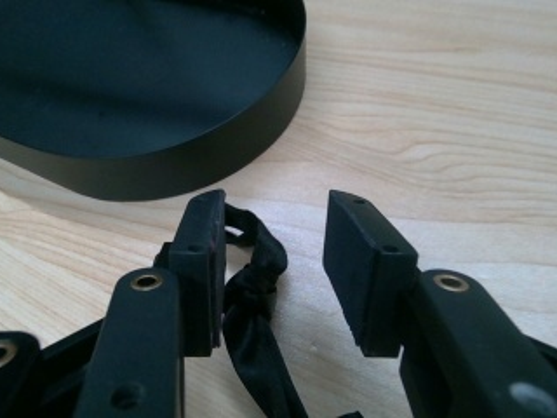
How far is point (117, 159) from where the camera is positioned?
0.438 ft

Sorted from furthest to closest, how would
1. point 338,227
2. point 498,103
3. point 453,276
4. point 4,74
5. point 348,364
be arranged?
point 4,74 > point 498,103 > point 348,364 > point 338,227 > point 453,276

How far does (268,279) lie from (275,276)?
11mm

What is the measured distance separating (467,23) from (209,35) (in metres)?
0.140

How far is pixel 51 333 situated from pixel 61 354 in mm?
87

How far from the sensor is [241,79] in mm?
195

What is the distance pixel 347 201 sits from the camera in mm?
95

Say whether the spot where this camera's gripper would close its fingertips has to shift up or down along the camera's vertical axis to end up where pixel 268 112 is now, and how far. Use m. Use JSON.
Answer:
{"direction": "up", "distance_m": 0.046}

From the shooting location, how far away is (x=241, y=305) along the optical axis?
0.310 feet

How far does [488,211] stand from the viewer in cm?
14.8

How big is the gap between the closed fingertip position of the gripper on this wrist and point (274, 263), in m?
0.014

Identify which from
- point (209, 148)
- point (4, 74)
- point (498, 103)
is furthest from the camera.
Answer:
point (4, 74)

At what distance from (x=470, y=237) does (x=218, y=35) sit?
168 millimetres

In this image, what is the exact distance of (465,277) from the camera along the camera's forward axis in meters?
0.074

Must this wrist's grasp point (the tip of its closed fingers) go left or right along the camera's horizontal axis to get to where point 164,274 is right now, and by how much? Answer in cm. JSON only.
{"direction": "left", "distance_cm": 2.1}

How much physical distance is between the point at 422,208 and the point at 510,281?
0.038 meters

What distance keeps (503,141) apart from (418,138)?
0.033 meters

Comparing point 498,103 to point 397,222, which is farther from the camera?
point 498,103

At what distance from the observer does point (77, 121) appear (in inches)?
7.34

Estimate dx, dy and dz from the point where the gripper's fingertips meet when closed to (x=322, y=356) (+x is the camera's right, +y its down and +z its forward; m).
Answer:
(0.015, 0.041, 0.011)

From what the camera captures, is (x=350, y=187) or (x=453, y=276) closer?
(x=453, y=276)

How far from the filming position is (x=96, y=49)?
0.715 feet

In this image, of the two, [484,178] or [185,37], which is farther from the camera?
[185,37]

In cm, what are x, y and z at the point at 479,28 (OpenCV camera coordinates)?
(10.5, -9.4, 20.7)

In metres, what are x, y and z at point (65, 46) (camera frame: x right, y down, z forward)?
(-0.132, -0.101, 0.223)

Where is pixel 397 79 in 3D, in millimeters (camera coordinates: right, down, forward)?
(58, -63, 190)

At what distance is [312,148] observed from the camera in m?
0.169
